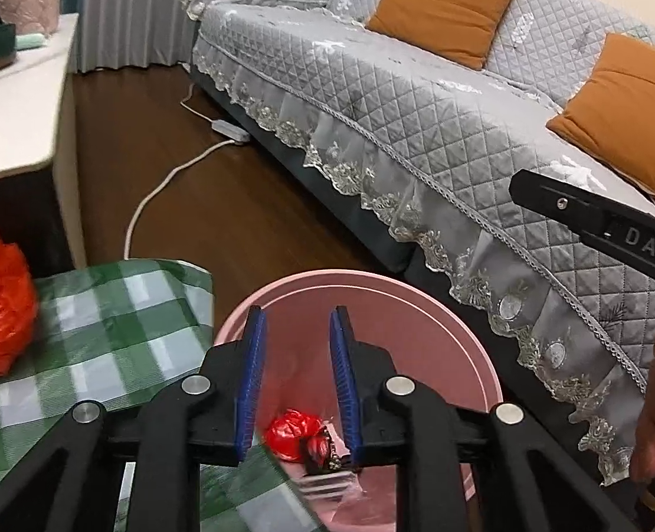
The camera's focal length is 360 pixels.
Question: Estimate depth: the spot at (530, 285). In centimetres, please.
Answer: 48.1 centimetres

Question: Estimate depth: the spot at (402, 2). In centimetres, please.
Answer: 105.3 centimetres

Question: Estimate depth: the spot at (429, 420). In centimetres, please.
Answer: 7.2 centimetres

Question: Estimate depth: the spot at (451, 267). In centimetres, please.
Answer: 59.5 centimetres

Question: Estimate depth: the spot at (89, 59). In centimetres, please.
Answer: 141.6 centimetres

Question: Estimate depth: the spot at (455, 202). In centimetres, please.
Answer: 54.8 centimetres

